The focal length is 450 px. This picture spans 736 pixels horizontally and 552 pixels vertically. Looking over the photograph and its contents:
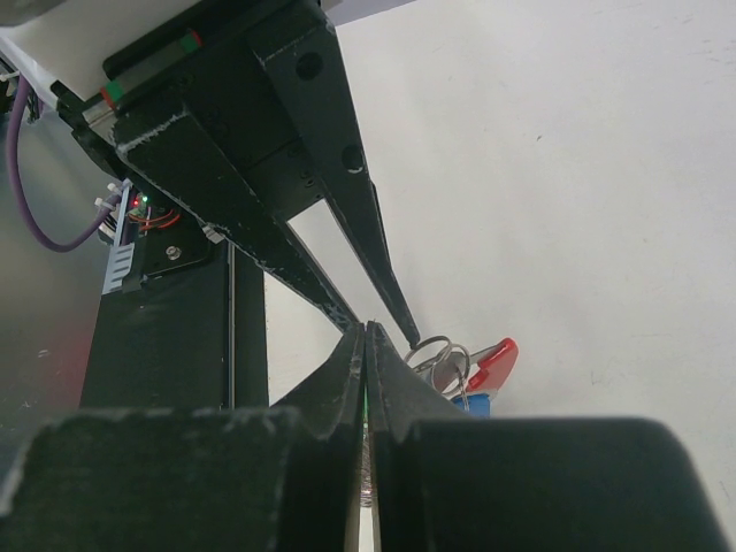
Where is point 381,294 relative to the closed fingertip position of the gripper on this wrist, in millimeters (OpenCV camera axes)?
(6, -13, 21)

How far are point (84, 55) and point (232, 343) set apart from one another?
291 millimetres

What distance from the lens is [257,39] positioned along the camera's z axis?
11.4 centimetres

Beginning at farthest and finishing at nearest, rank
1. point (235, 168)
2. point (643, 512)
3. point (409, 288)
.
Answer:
point (409, 288) → point (235, 168) → point (643, 512)

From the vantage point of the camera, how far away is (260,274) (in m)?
0.405

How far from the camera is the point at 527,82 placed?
0.451m

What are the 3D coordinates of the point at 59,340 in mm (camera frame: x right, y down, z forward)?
(-287, 55, 412)

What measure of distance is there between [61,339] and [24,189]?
0.876ft

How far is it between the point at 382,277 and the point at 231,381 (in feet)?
0.772

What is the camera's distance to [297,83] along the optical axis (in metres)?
0.119

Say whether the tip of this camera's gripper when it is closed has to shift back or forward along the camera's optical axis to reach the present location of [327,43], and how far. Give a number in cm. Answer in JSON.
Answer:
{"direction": "back", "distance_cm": 3.3}

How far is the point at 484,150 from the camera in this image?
0.417m

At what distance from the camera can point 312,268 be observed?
15.7 centimetres

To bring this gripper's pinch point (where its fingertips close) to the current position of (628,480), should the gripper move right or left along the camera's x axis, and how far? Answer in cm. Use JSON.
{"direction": "right", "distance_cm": 1.9}

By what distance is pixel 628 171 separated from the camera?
0.369m

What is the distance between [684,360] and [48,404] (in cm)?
48.8

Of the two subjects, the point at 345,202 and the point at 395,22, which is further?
the point at 395,22

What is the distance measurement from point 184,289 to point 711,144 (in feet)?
1.530

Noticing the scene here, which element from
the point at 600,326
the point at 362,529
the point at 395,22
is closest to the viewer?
the point at 362,529

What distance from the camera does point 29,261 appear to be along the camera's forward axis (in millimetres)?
481

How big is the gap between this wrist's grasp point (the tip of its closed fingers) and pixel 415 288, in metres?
0.213

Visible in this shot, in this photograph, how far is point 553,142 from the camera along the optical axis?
403mm

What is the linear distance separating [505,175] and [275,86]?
0.317m

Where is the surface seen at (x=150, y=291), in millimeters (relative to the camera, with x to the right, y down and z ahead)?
(-203, 9, 414)

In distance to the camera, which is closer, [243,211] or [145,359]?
[243,211]

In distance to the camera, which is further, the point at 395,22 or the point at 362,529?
the point at 395,22

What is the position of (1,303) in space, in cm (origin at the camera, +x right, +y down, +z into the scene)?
(-37.8, 2.2, 45.7)
